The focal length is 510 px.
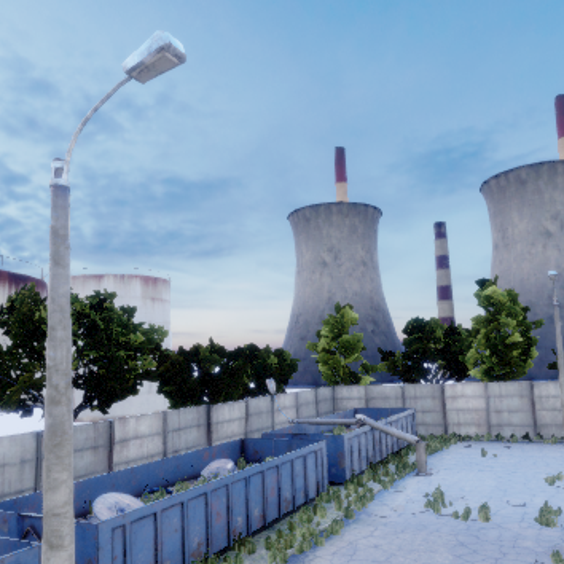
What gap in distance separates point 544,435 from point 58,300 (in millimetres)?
31801

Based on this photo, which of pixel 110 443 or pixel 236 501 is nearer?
pixel 236 501

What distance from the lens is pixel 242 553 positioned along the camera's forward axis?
15.0 m

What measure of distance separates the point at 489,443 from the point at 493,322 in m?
8.70

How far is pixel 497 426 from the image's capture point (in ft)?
106

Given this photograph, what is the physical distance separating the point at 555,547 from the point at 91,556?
12183 mm

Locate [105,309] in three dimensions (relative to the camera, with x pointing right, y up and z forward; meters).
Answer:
(-7.91, -1.41, 24.16)

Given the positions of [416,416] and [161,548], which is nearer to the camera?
[161,548]

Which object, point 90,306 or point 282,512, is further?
point 90,306

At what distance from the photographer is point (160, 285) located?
6650cm

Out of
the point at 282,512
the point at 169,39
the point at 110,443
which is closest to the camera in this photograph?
the point at 169,39

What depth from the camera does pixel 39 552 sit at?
402 inches

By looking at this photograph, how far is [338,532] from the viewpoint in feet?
52.6

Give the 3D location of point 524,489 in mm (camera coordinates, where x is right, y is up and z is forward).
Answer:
(10065, -8634, 19670)

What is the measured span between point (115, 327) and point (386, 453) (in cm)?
1562

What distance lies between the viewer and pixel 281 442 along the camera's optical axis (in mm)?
22308

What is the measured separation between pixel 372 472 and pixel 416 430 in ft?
29.6

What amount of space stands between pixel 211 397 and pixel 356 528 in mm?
13991

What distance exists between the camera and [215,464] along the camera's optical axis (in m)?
20.2

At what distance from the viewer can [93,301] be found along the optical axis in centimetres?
2617

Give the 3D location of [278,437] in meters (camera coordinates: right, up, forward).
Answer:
(-0.09, -7.60, 24.31)

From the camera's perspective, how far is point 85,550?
37.5 ft

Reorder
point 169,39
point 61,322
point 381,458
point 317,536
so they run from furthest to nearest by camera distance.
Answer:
point 381,458 → point 317,536 → point 61,322 → point 169,39
